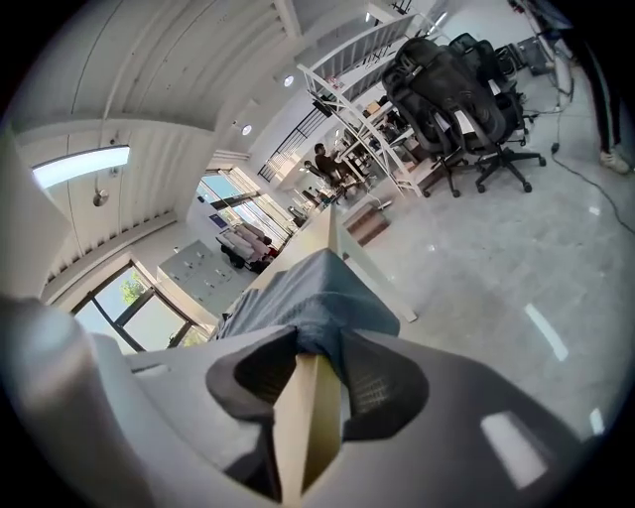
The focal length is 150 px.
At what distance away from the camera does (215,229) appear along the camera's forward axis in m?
3.11

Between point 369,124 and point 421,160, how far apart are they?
628 millimetres

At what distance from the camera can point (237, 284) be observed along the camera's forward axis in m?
2.34

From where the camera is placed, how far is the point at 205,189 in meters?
3.97

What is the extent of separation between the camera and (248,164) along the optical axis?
5903 millimetres

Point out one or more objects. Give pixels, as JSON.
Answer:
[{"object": "robe cuff", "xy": [319, 311]}]

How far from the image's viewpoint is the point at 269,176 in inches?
237.62

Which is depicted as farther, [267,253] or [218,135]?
[267,253]

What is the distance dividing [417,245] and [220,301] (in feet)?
8.29

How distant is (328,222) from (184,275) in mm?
2398

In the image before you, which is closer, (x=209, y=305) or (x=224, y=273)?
(x=209, y=305)

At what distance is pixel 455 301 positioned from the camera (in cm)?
59.9

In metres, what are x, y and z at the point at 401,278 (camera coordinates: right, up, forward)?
(0.605, -0.175, 1.016)

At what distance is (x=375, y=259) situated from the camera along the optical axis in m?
1.41

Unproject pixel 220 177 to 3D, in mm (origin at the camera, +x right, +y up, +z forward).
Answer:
(-3990, 3145, 5019)

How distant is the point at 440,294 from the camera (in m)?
0.70

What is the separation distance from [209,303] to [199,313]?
10.13 inches

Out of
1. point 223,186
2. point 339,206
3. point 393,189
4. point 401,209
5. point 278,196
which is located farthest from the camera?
point 278,196
